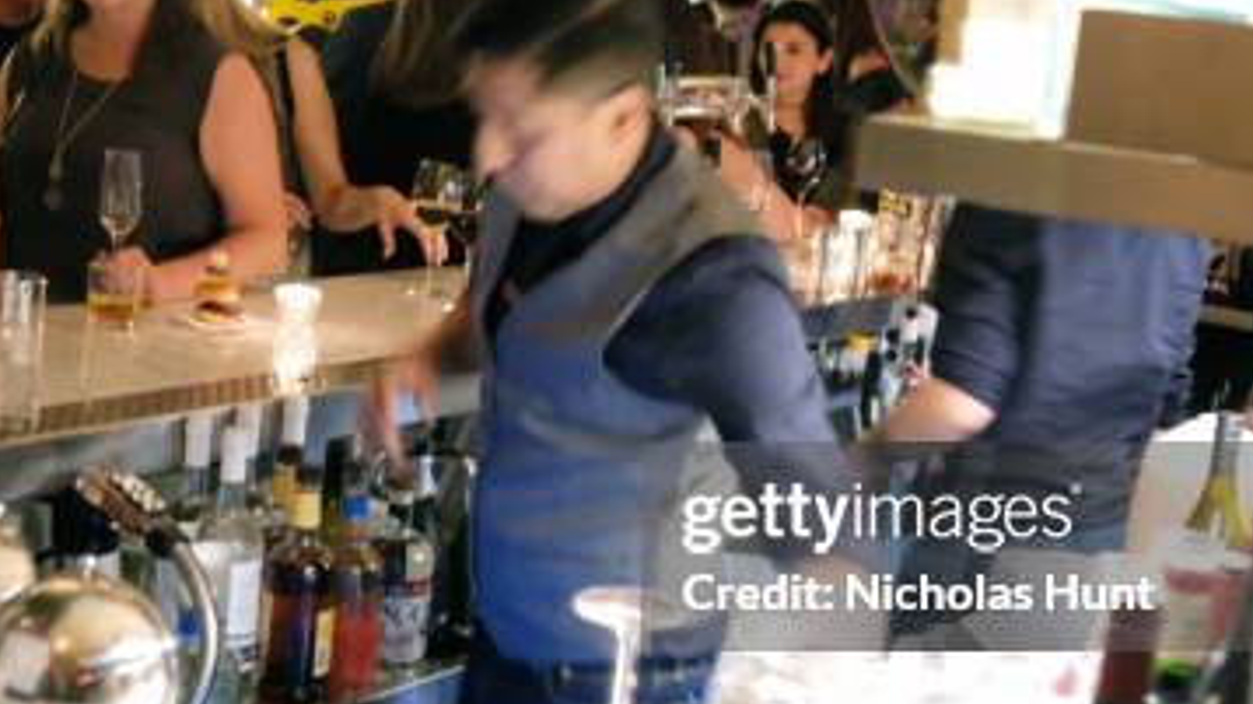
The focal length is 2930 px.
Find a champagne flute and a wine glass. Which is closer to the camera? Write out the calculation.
Champagne flute: pixel (117, 236), depth ≈ 316.6 cm
Wine glass: pixel (624, 635), depth ≈ 183.5 cm
Depths: 183.5 < 316.6
Answer: wine glass
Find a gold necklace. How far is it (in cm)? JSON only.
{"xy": [68, 138], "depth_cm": 336.3}
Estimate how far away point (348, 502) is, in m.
2.876
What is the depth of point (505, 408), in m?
2.560
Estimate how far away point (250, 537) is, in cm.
274.3
